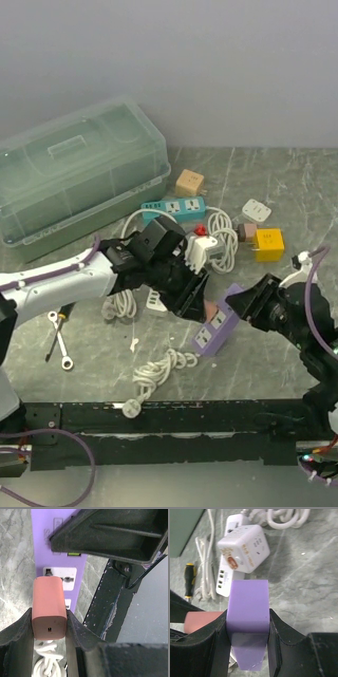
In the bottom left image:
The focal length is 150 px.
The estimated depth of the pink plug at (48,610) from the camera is 0.11 m.
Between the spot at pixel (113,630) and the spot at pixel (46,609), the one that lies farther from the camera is the spot at pixel (113,630).
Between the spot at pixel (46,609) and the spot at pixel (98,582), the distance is 0.23 m.
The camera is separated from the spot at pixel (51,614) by 0.11 m.
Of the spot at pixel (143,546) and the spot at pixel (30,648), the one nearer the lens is the spot at pixel (30,648).
